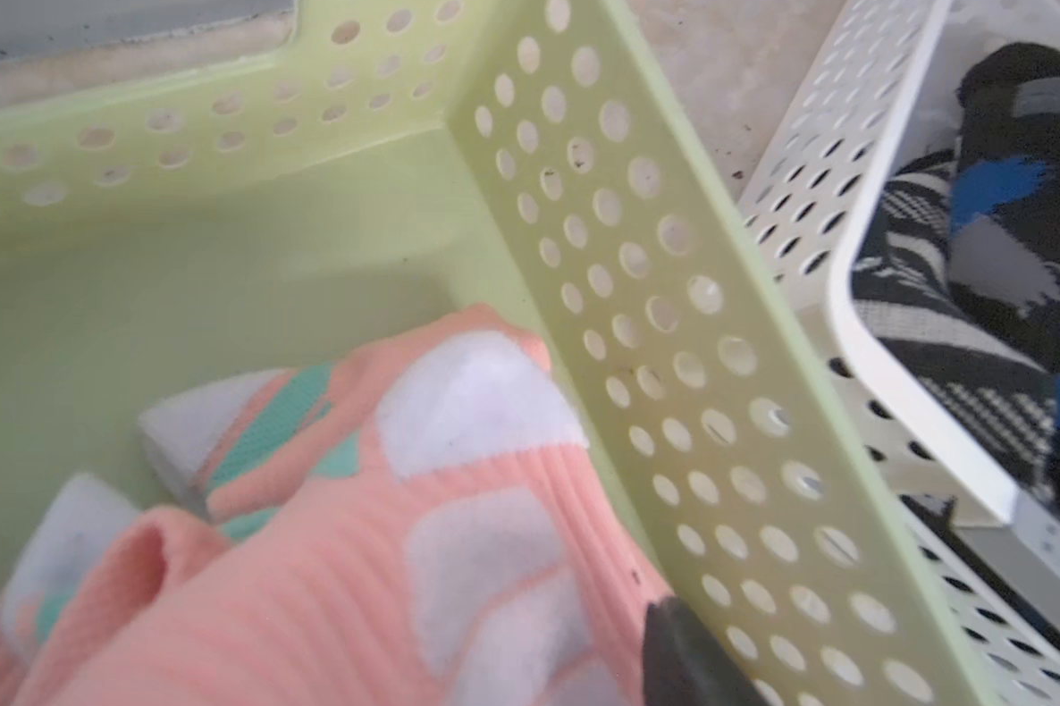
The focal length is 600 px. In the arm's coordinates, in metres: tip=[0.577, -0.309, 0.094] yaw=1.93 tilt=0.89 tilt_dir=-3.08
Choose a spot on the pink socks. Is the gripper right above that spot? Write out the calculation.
Pink socks: pixel (329, 590)
Where the gripper would land: (467, 616)
Offset right in the picture ≈ -0.022 m
Offset up in the picture ≈ 0.004 m
Picture right, in the arm's axes = (cos(yaw), sin(yaw)) = (cos(1.93), sin(1.93)) = (-0.352, 0.936)
Picture up, in the arm's axes = (-sin(yaw), cos(yaw)) = (-0.936, -0.352)
Move = offset right × picture right + offset up × picture up = -0.022 × (-0.352, 0.936) + 0.004 × (-0.936, -0.352) = (0.004, -0.022) m
Goal = tip + move = (0.577, -0.309) + (0.004, -0.022) = (0.581, -0.331) m
Distance to move = √(0.004² + (-0.022)²) = 0.022 m
Lined up (within 0.02 m)? 0.022 ≥ 0.02, so no
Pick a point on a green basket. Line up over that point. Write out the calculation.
Green basket: pixel (608, 173)
Where the gripper would land: (467, 616)
Offset right in the picture ≈ 0.043 m
Offset up in the picture ≈ 0.089 m
Picture right, in the arm's axes = (cos(yaw), sin(yaw)) = (cos(1.93), sin(1.93)) = (-0.352, 0.936)
Picture up, in the arm's axes = (-sin(yaw), cos(yaw)) = (-0.936, -0.352)
Move = offset right × picture right + offset up × picture up = 0.043 × (-0.352, 0.936) + 0.089 × (-0.936, -0.352) = (-0.098, 0.009) m
Goal = tip + move = (0.577, -0.309) + (-0.098, 0.009) = (0.479, -0.300) m
Distance to move = √((-0.098)² + 0.009²) = 0.098 m
Lined up before moving (within 0.02 m)? 0.098 ≥ 0.02, so no
